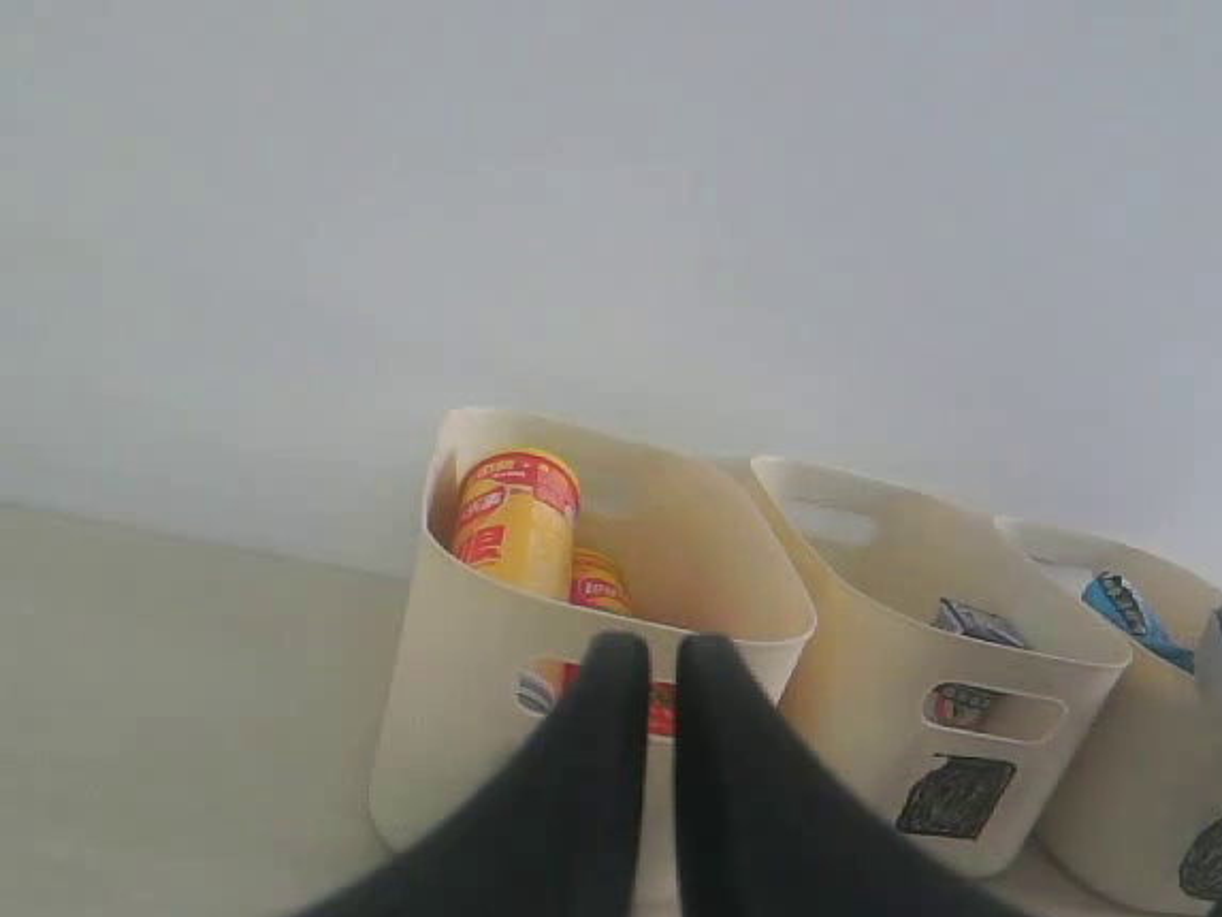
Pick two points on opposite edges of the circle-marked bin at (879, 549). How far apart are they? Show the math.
True size ≈ 20.8 cm
Opposite edges: (764, 513), (1057, 778)
Size in the image = √((1057 − 764)² + (778 − 513)²) = 395 px
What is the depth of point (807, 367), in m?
0.690
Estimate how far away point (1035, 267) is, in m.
0.686
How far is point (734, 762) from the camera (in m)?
0.084
